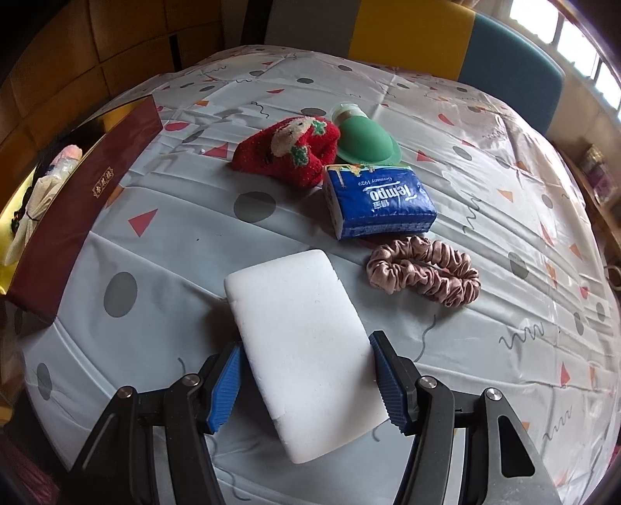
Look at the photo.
<question>distance from camera to pixel (125, 238)? A rough figure will do.</question>
<answer>Approx. 142 mm</answer>
<question>Which has the larger depth value, the white sponge block at pixel (303, 342) or the pink scrunchie at pixel (423, 276)?</question>
<answer>The pink scrunchie</answer>
<question>Quick one: depth of the blue tissue pack at pixel (380, 202)? A rough figure will do.</question>
<answer>Approx. 141 mm</answer>
<question>Does pixel (470, 166) lie farther from the camera than pixel (378, 197)?</question>
<answer>Yes</answer>
<question>Which is closer to where the photo was taken from, the patterned tablecloth at pixel (194, 249) or pixel (405, 371)?</question>
<answer>Pixel (405, 371)</answer>
<question>Report the depth value at pixel (365, 205). A rough figure will do.</question>
<answer>Approx. 140 mm</answer>
